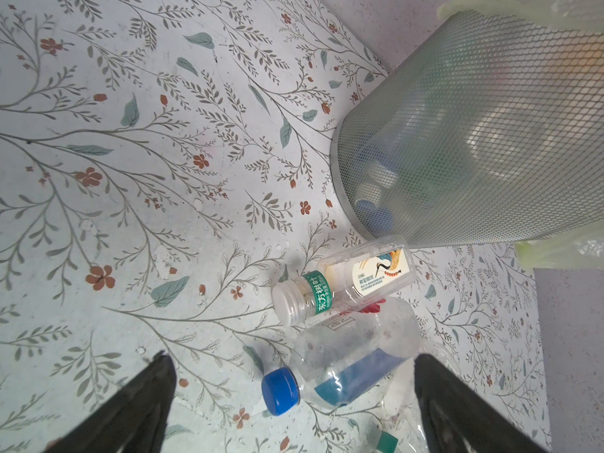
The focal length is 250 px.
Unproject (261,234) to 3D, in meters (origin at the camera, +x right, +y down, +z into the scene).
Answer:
(-0.044, 0.008, 0.274)

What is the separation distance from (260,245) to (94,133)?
0.169 metres

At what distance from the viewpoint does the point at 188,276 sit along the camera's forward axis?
0.228 m

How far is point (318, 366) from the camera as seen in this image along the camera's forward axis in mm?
225

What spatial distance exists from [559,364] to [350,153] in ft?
2.458

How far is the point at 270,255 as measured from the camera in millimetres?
275

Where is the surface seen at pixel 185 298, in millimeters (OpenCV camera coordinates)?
(-103, 59, 223)

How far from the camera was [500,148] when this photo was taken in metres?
0.195

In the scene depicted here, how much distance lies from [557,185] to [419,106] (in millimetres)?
121

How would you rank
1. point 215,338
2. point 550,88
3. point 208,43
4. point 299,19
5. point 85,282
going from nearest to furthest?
1. point 550,88
2. point 85,282
3. point 215,338
4. point 208,43
5. point 299,19

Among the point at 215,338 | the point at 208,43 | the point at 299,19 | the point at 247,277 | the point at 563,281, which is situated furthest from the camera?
the point at 563,281

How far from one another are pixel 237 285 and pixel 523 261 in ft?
0.953

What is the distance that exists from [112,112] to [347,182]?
0.822 feet

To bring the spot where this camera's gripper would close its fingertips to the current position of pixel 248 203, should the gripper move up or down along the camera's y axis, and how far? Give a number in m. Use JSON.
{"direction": "up", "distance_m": 0.073}

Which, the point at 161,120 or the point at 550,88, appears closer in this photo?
the point at 550,88

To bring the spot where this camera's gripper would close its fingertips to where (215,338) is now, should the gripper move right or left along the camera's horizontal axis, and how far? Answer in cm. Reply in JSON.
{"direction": "left", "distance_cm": 7.7}

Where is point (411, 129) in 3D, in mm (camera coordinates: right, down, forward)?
(107, -89, 251)

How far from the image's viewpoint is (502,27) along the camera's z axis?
0.172 m

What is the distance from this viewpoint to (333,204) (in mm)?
338

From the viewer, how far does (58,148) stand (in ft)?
0.638

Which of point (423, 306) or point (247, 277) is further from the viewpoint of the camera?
point (423, 306)

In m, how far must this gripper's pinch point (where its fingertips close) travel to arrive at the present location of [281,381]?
0.140

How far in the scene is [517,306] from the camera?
0.590 meters

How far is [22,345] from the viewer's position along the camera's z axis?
16.5 centimetres

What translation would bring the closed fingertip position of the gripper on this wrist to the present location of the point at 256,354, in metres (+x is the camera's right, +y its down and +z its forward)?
(-0.042, 0.066, 0.154)

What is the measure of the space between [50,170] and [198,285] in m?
0.139

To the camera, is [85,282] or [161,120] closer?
[85,282]
